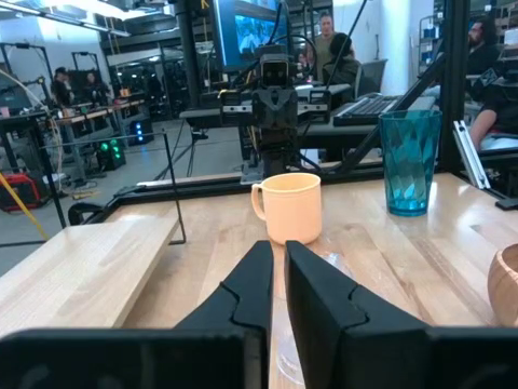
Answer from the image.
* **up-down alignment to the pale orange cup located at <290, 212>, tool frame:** 0.127 meters down
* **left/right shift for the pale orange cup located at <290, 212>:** 0.049 meters to the right
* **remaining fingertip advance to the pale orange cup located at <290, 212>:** 0.348 meters
